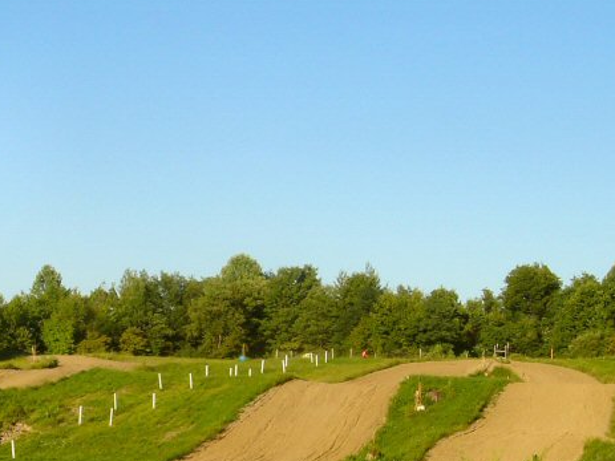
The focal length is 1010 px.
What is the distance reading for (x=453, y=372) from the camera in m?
43.0

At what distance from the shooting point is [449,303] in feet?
258

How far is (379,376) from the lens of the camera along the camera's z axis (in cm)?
4246

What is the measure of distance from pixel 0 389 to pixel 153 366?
9970 mm

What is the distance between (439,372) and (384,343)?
34954 mm

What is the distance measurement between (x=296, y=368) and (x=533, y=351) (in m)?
29.8

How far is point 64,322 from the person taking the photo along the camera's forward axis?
2945 inches

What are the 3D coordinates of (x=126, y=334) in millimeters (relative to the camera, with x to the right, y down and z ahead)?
(-13673, 7842, 75394)

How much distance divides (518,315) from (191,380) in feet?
147

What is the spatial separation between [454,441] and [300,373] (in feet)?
45.3

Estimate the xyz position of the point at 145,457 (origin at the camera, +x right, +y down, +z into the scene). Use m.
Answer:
(-4.73, 6.66, 28.92)

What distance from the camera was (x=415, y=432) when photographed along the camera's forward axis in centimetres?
3344

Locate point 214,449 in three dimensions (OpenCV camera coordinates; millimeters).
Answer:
(-2845, 6744, 30565)

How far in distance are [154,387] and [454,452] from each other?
14410mm

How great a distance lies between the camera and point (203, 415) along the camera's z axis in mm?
34785

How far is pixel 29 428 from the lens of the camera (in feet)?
113

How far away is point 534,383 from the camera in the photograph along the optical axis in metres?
40.6

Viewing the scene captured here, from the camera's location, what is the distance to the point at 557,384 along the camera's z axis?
40.5 metres
